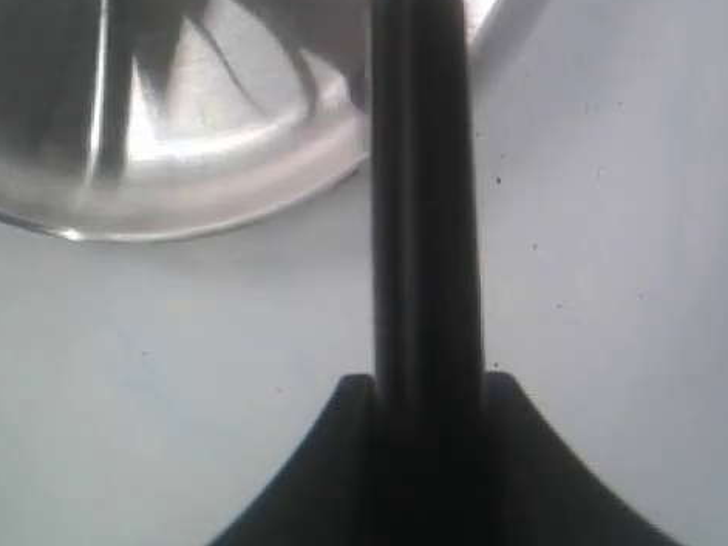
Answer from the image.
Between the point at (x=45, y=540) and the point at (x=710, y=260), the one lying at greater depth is the point at (x=45, y=540).
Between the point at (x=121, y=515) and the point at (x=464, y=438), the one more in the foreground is the point at (x=464, y=438).
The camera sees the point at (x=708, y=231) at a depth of 8.5 in.
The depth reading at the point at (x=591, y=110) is 8.5 in.
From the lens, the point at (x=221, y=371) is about 10.2 in away.
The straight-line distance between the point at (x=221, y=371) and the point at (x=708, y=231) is 6.3 in.
